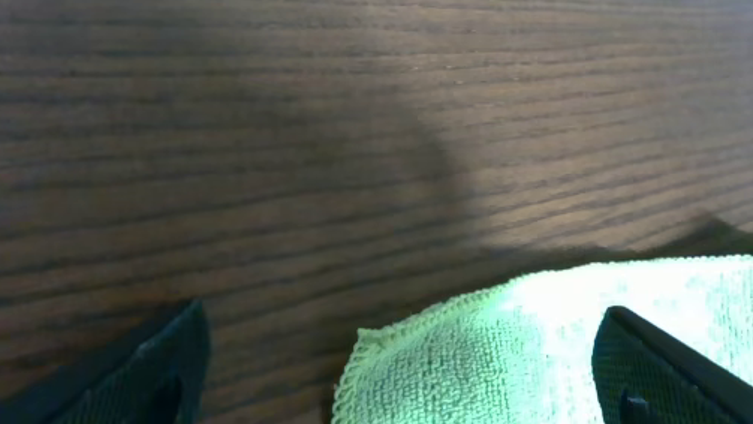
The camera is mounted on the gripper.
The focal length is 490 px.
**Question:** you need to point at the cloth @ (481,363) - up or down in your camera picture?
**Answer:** Down, as the camera sees it.

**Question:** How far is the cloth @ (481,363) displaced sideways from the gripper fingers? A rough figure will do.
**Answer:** That's 2 cm to the right.

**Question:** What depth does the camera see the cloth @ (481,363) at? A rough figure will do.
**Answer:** Roughly 12 cm from the viewpoint.

